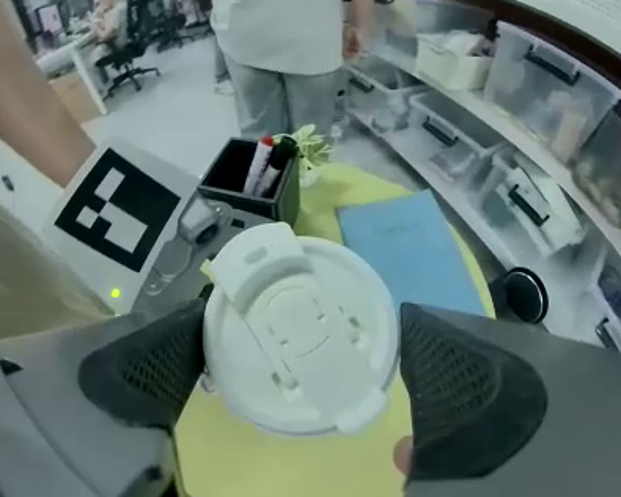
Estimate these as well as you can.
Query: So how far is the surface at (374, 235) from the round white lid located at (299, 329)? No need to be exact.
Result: About 274 mm.
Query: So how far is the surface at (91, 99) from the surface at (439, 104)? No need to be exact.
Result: About 3009 mm.
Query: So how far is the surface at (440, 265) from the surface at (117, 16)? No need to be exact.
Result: About 3257 mm.
